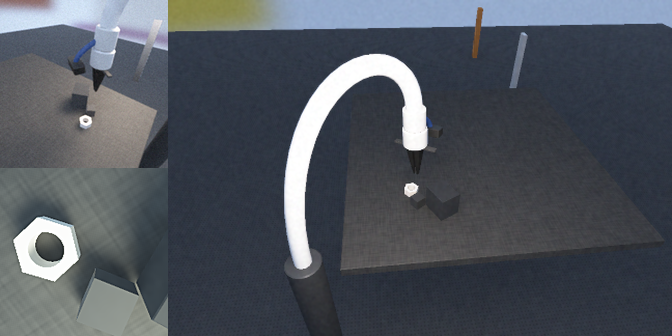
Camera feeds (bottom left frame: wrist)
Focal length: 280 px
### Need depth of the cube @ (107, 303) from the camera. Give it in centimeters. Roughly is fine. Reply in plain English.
The depth of the cube @ (107, 303) is 18cm.

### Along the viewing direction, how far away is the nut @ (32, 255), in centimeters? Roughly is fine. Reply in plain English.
From the viewpoint of this photo, the nut @ (32, 255) is 20cm away.

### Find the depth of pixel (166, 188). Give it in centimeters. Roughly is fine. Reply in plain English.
The depth of pixel (166, 188) is 20cm.

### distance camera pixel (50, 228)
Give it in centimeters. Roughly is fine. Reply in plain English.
Seen from the camera, pixel (50, 228) lies at a depth of 19cm.

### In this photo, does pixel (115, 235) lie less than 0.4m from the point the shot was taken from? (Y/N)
Y

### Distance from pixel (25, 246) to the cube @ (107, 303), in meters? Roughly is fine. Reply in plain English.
The distance of the cube @ (107, 303) from pixel (25, 246) is about 0.07m.

